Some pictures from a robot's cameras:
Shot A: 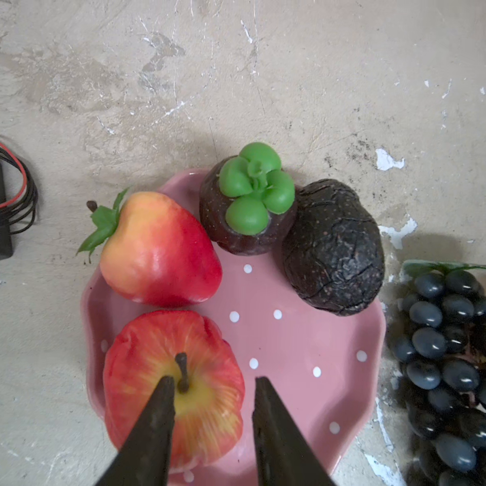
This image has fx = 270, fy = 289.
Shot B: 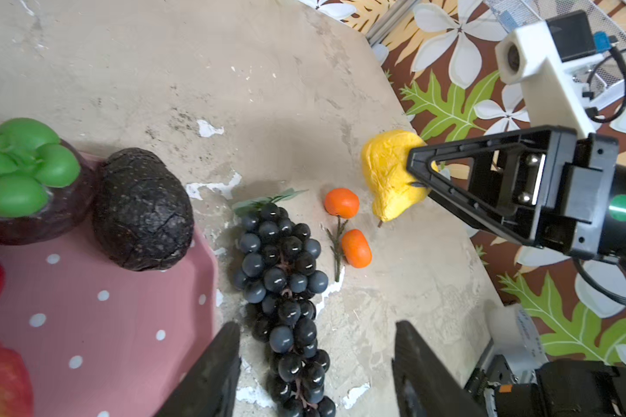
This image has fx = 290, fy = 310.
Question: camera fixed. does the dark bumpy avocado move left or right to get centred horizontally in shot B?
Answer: right

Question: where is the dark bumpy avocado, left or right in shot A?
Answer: right

